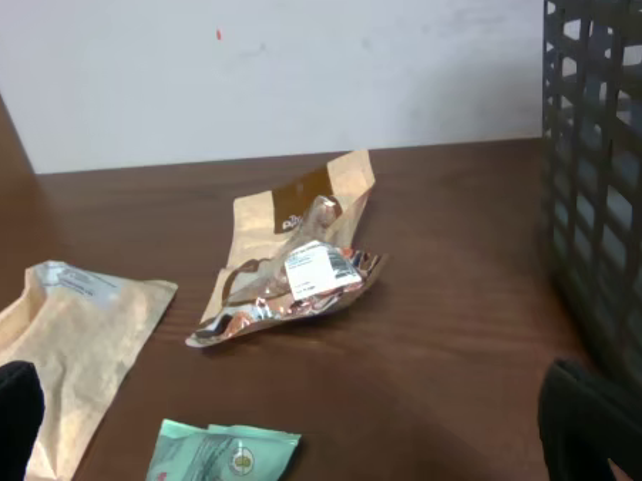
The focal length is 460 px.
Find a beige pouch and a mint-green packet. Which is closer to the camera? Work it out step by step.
Beige pouch: at (76, 326), depth ~ 34.8 cm
Mint-green packet: at (221, 453), depth ~ 23.2 cm
Comparison: 23.2 < 34.8
Closer to the camera: mint-green packet
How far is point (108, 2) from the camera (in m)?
0.581
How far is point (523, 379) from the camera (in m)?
0.282
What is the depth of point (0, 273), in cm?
49.8
